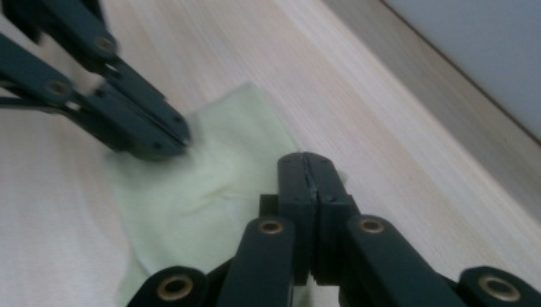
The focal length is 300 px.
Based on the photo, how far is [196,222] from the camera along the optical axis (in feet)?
0.428

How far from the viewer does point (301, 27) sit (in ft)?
0.593

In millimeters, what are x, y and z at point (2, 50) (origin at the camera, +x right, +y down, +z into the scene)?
(-78, -30, 89)

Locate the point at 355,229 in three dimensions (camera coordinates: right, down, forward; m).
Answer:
(0.018, 0.016, 0.063)

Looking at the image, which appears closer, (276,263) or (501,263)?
(276,263)

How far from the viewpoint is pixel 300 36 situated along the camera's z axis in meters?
0.177

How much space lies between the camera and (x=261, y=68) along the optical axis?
6.59 inches

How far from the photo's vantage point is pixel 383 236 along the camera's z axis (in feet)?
0.201

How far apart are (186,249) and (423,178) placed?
108 millimetres

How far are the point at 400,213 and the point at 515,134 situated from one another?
7.5 cm

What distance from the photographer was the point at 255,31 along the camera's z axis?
0.180 meters

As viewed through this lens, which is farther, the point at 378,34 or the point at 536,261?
the point at 378,34

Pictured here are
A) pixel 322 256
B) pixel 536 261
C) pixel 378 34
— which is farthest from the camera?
pixel 378 34

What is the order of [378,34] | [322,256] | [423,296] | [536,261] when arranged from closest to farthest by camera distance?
[423,296] → [322,256] → [536,261] → [378,34]

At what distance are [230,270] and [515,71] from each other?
149mm

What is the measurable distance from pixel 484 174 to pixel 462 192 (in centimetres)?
1.5

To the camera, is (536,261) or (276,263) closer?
(276,263)

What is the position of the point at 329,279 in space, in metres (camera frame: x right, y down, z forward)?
(0.014, 0.031, 0.073)

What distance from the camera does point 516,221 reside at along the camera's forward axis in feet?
0.417

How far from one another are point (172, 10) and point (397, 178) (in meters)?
0.165

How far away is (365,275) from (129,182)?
118 mm

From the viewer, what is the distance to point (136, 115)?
11.7cm

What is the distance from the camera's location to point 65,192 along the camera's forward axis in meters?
0.138
